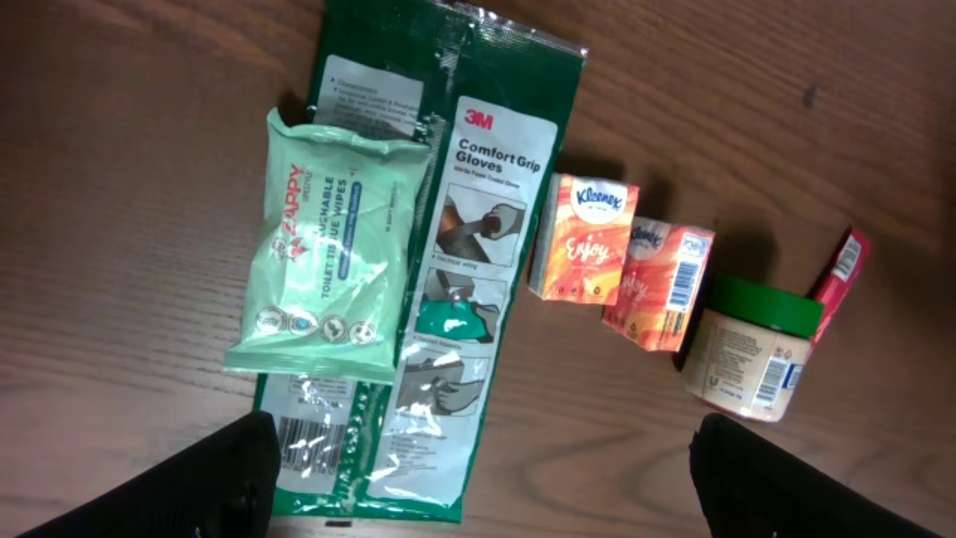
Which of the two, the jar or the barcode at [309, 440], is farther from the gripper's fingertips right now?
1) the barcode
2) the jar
2) the jar
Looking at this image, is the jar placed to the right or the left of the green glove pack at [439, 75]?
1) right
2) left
1) right
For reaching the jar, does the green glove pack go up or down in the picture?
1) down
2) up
1) down
